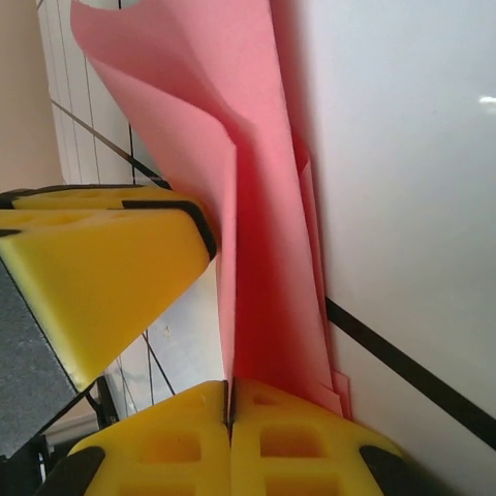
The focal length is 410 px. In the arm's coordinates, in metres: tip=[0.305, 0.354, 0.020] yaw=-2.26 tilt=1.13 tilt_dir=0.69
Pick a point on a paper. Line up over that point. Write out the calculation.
Paper: at (195, 85)
Where the gripper would land: (275, 388)
Error right in the image ≈ -0.020 m
Error up in the image ≈ 0.069 m
Image right, in the arm's axes = (cos(yaw), sin(yaw)) = (cos(-2.26), sin(-2.26)) = (-0.636, -0.772)
Image up, in the arm's axes = (-sin(yaw), cos(yaw)) = (0.772, -0.636)
Move = error right * image right + error up * image up = -0.020 * (-0.636, -0.772) + 0.069 * (0.772, -0.636) = (0.066, -0.028) m
New position = tip + move = (0.305, 0.354) + (0.066, -0.028) = (0.371, 0.326) m
Length of the move = sqrt(0.066^2 + (-0.028)^2) = 0.072 m
Lined up before the move (within 0.02 m)? 0.072 >= 0.02, so no
